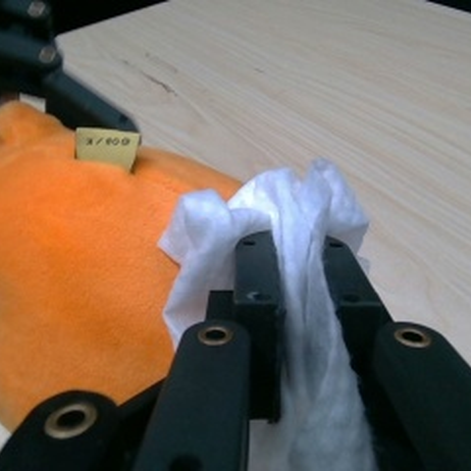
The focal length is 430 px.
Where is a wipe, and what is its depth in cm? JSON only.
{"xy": [291, 236], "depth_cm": 9.7}
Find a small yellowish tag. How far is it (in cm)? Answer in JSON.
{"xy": [104, 150], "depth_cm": 11.9}
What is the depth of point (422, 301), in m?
0.216
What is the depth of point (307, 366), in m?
0.077
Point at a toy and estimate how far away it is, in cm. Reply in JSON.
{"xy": [71, 285], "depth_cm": 9.3}
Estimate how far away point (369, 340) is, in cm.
7.5
